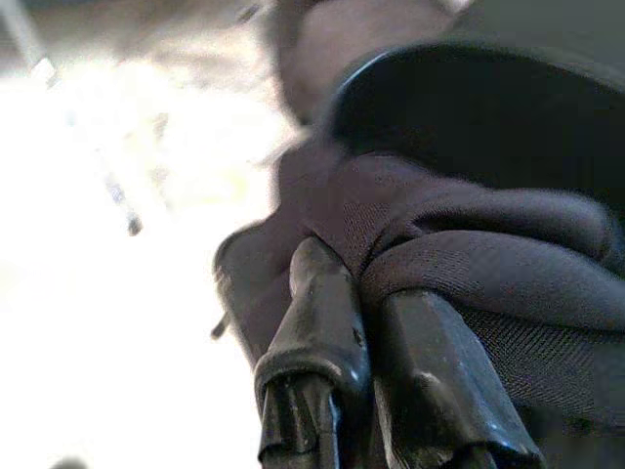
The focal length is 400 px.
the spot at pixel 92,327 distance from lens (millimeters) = 813
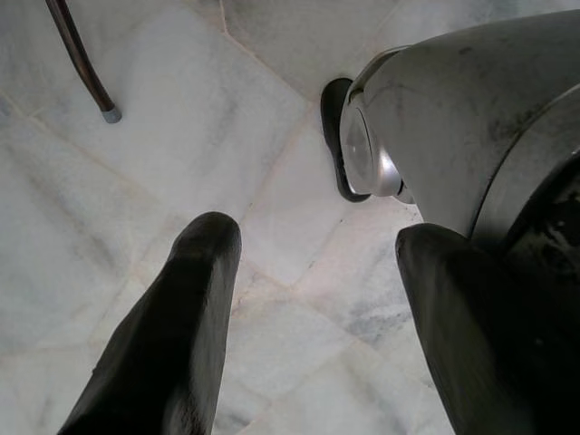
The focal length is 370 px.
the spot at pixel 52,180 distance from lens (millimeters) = 602
